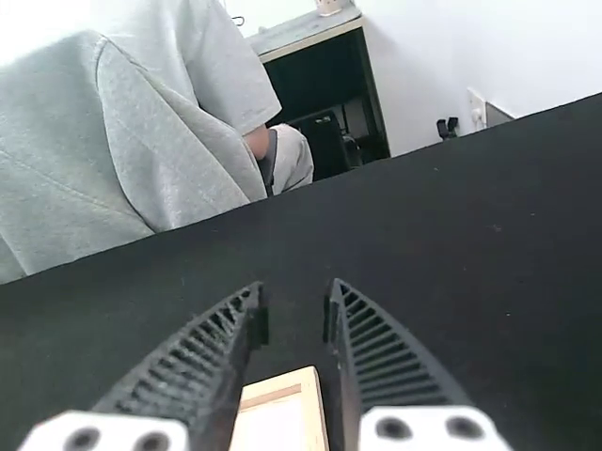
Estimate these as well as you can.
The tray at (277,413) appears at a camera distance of 244 mm.
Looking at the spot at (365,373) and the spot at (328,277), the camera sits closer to the spot at (365,373).
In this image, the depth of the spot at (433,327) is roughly 255 mm.
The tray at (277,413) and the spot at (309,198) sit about 215 mm from each other.
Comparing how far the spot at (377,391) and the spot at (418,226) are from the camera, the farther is the spot at (418,226).
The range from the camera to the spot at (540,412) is 199 mm.
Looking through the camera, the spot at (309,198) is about 413 mm away.
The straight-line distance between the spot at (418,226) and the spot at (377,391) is 256 mm.
